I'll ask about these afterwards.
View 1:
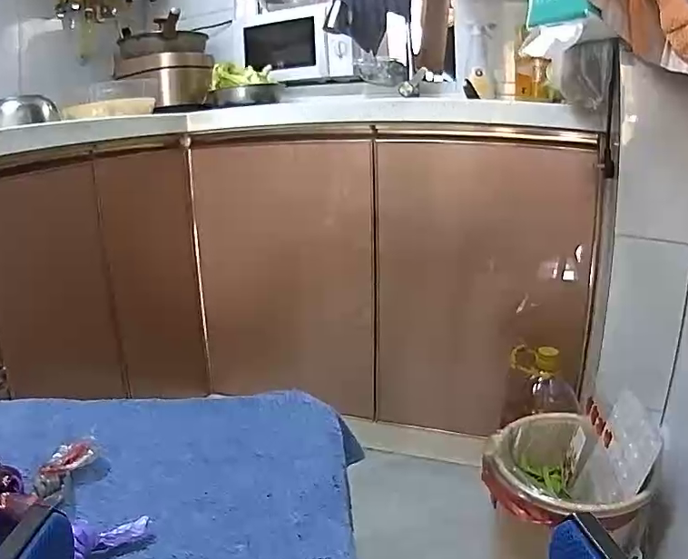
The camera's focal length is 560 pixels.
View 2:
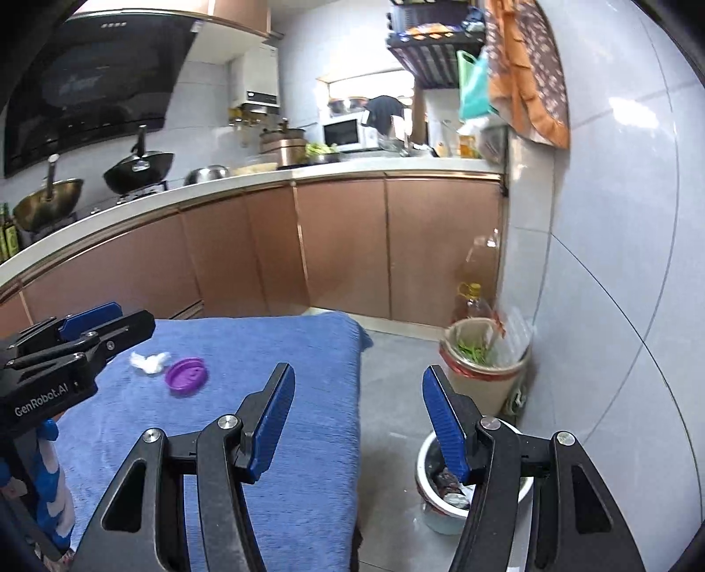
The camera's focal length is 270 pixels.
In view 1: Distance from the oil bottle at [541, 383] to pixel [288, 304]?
23.1 in
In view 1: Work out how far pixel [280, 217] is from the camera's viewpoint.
48.4 in
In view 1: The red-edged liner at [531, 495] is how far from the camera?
27.6 in
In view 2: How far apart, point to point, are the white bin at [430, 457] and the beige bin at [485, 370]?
11.5 in
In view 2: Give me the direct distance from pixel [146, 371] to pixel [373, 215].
38.1 in
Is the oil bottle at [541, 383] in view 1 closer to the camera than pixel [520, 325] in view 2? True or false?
False
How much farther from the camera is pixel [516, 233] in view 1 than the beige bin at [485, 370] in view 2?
16.4 in
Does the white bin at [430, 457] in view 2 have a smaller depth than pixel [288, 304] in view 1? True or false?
True
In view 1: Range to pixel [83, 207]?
38.2 in
